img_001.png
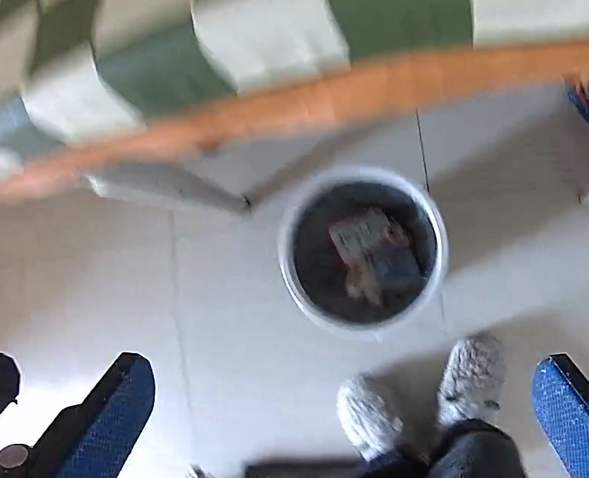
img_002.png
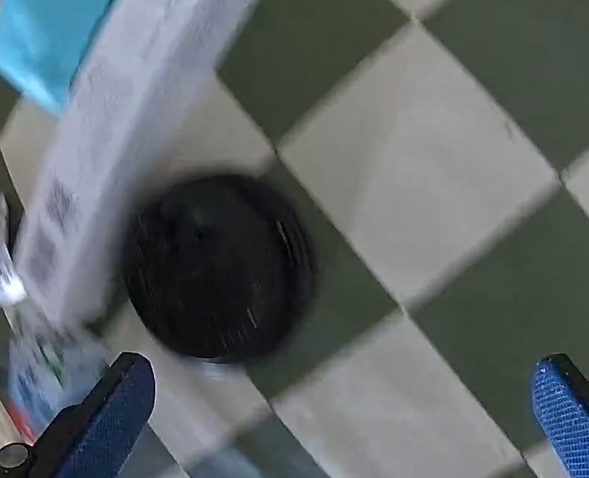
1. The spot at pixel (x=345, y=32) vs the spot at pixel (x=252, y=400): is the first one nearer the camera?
yes
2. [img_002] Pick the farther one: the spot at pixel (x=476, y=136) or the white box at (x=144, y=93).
the white box at (x=144, y=93)
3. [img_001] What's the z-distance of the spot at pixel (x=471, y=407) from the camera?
roughly 77.9 centimetres
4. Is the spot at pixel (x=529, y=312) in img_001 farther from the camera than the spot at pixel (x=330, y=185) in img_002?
yes
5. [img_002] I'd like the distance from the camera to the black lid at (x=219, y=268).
roughly 20.4 centimetres
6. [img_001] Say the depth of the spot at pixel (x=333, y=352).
roughly 95.9 centimetres
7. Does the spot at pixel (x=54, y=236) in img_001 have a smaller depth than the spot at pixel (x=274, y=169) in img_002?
no
